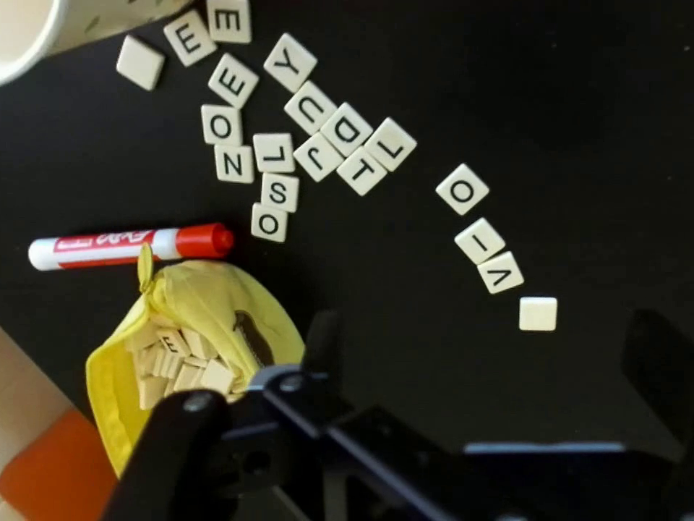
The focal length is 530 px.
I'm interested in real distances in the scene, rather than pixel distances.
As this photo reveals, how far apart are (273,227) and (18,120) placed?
0.486 ft

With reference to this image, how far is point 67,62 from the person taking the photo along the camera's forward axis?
0.910 feet

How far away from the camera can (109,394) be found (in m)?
0.332

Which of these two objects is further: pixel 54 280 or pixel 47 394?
pixel 47 394

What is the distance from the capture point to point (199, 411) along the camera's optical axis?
0.345 feet

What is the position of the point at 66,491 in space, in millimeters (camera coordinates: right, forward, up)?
(-285, 562, -235)

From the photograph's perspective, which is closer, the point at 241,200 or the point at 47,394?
the point at 241,200

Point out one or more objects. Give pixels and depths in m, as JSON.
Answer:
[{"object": "cup", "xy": [76, 30], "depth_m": 0.165}, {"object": "small blocks", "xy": [347, 130], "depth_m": 0.257}, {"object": "yellow banana-shaped pouch", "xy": [231, 297], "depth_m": 0.281}]

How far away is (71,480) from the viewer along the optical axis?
0.563 meters

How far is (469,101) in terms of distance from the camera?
0.239m

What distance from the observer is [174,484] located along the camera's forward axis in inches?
3.41

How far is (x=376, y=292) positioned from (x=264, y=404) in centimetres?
18.6

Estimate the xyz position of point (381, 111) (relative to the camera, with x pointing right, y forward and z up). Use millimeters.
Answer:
(16, 251, 71)

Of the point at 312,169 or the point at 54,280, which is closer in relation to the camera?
the point at 312,169

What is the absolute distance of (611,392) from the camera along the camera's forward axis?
0.292 metres

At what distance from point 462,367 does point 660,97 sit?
0.565 feet

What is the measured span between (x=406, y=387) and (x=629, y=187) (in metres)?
0.169

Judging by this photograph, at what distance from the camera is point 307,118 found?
25.9 cm
